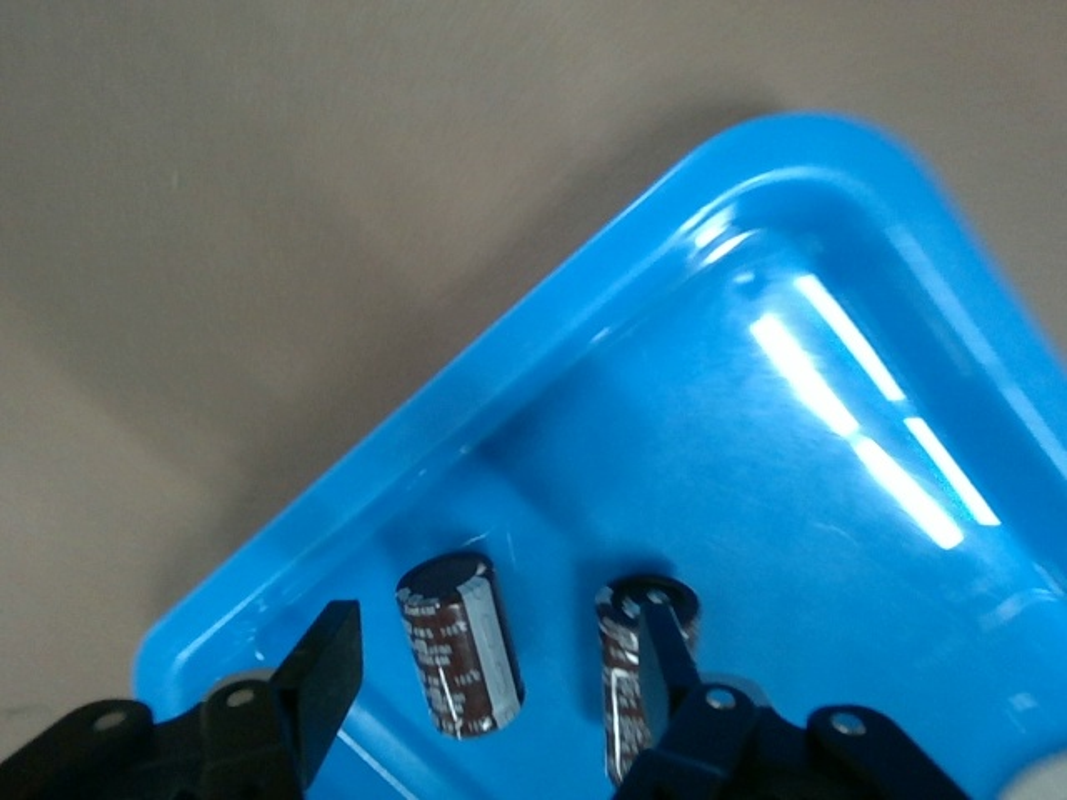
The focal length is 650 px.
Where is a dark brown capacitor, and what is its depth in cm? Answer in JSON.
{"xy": [445, 599], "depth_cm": 18.5}
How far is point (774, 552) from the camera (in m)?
0.197
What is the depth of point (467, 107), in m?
0.170
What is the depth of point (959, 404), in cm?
16.7
